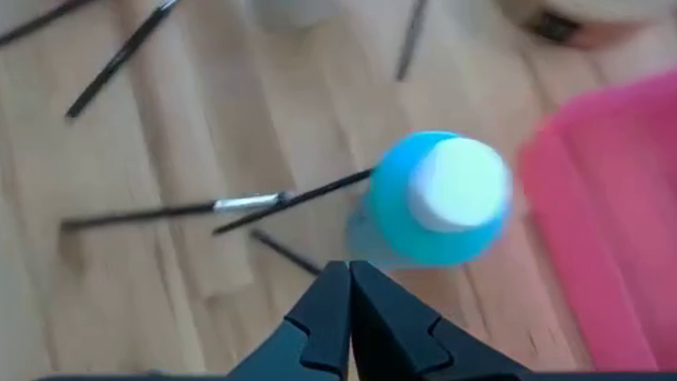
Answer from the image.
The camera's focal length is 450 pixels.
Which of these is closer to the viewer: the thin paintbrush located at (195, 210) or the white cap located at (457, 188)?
white cap
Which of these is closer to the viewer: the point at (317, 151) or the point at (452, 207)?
point at (452, 207)
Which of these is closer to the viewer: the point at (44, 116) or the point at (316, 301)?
point at (316, 301)
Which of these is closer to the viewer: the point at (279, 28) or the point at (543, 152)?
point at (543, 152)
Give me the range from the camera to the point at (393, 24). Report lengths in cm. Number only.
32.4
